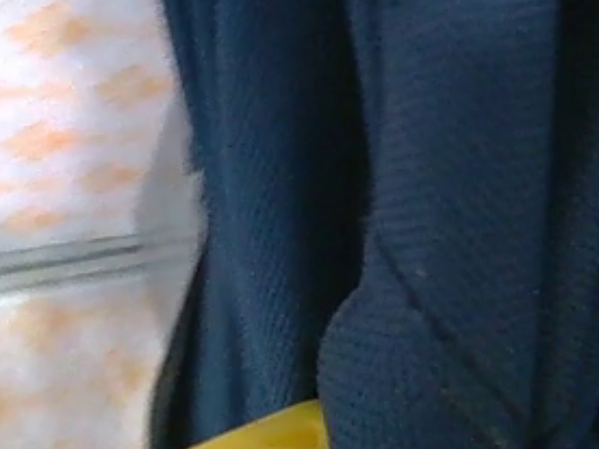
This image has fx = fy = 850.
Point (511, 7) lies at roughly 6.1 centimetres from the camera.
Relative to the camera, point (137, 165) sits at a depth of 77.0 centimetres.
Point (137, 358) and point (150, 311) sit about 5.1 centimetres from each other.
